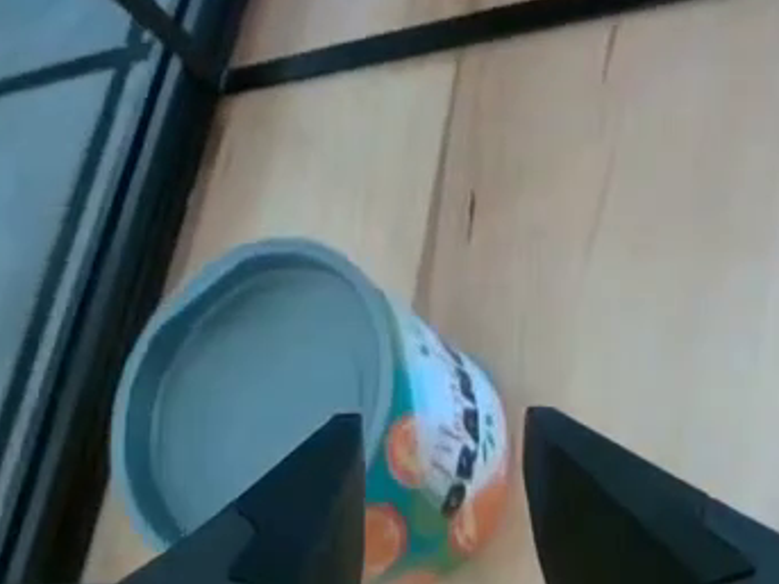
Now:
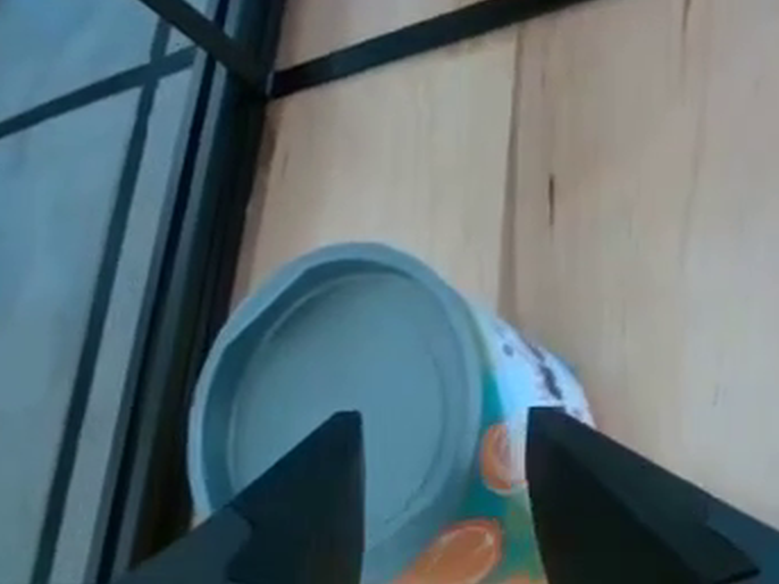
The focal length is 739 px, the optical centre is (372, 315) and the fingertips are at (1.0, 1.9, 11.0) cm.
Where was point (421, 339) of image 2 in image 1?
[343, 335]
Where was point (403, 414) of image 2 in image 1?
[319, 406]
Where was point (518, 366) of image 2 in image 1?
[434, 367]
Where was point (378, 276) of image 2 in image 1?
[310, 272]
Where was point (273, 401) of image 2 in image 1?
[199, 386]
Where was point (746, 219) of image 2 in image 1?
[639, 248]
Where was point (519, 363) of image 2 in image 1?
[435, 364]
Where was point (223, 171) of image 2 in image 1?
[168, 161]
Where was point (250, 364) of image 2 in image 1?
[181, 349]
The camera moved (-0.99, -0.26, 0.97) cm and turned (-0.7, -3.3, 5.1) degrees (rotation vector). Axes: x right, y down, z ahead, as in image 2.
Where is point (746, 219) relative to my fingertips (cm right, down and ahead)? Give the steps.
Match in image 1: (639, 248)
Lens distortion: small
Without the rotation = (639, 248) rotated by (0.7, 3.3, -5.1) degrees = (681, 211)
Disparity in x = 681 - 746 = -65 px
Pixels from centre = 681 - 372 = 309 px
Depth = (focal length × move right - pixels from centre × move ahead) / disparity = (739 × (-0.99) - 309 × 0.97) / (-65) = (-731.61 - 299.73) / (-65) = -1031.34 / (-65) = 15.9 cm
Right of the camera = (x - centre x) × depth / focal length = (746 - 372) × 15.9 / 739 = 8.0 cm
Down from the camera = (y - centre y) × depth / focal length = (219 - 315) × 15.9 / 739 = -2.1 cm
From the fingertips = (right, down, depth) - fingertips = (8.0, -2.1, 15.9) - (1.0, 1.9, 11.0) = (7.0, -4.0, 4.9) cm
Is that point where the fingertips would close? no
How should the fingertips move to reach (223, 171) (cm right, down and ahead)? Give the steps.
Match in image 1: (168, 161)
Lens distortion: small
Without the rotation = (168, 161) rotated by (0.7, 3.3, -5.1) degrees = (200, 171)
Disparity in x = 200 - 223 = -23 px
Pixels from centre = 200 - 372 = -172 px
Depth = (focal length × move right - pixels from centre × move ahead) / disparity = (739 × (-0.99) - (-172) × 0.97) / (-23) = (-731.61 - (-166.84)) / (-23) = -564.77 / (-23) = 24.6 cm
Right of the camera = (x - centre x) × depth / focal length = (223 - 372) × 24.6 / 739 = -5.0 cm
Down from the camera = (y - centre y) × depth / focal length = (171 - 315) × 24.6 / 739 = -4.8 cm
From the fingertips = (right, down, depth) - fingertips = (-5.0, -4.8, 24.6) - (1.0, 1.9, 11.0) = (-6.0, -6.7, 13.6) cm
Is that point where the fingertips would close? no
